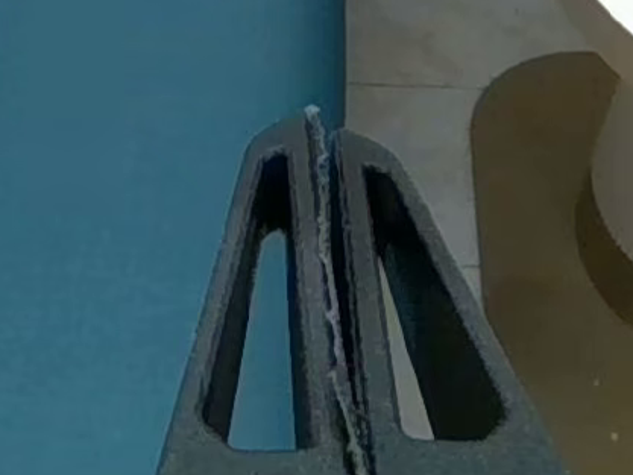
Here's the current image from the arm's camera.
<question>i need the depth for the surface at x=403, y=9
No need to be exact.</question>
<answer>5 ft</answer>
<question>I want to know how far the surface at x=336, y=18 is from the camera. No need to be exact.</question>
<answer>3 ft</answer>
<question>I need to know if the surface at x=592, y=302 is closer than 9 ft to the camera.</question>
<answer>yes</answer>
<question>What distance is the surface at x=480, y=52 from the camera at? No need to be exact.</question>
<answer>5 ft</answer>
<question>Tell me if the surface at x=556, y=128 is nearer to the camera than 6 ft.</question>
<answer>yes</answer>
